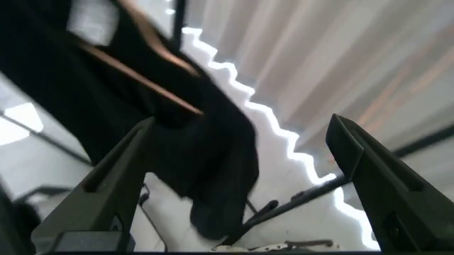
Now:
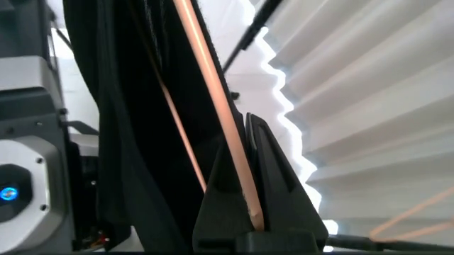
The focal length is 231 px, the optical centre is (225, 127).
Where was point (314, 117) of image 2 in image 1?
[275, 90]
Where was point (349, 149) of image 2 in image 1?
[317, 104]
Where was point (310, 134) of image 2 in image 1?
[278, 106]
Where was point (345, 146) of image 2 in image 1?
[313, 103]
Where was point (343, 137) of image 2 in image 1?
[307, 95]
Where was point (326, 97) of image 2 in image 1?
[276, 67]
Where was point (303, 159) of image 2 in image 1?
[283, 132]
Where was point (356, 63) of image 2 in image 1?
[287, 25]
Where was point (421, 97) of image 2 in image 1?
[351, 29]
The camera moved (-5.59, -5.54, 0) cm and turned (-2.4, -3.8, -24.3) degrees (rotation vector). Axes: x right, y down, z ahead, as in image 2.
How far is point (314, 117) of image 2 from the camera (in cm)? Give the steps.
Same point in image 1: (275, 90)
Lens distortion: small
Corrected for the turn = (275, 90) rotated by (2.4, 3.8, 24.3) degrees = (304, 107)
Disparity in x = 304 - 314 = -10 px
Pixels from centre = 304 - 225 = 79 px
Depth = (focal length * move right - pixels from centre * move ahead) / disparity = (231 * (-5.59) - 79 * 0) / (-10) = (-1291.29 - 0) / (-10) = -1291.29 / (-10) = 129.1 cm
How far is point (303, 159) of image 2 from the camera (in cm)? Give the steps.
Same point in image 1: (283, 132)
Lens distortion: small
Corrected for the turn = (283, 132) rotated by (2.4, 3.8, 24.3) degrees = (294, 150)
Disparity in x = 294 - 303 = -9 px, too small to triangulate
Depth ≈ 134.2 cm
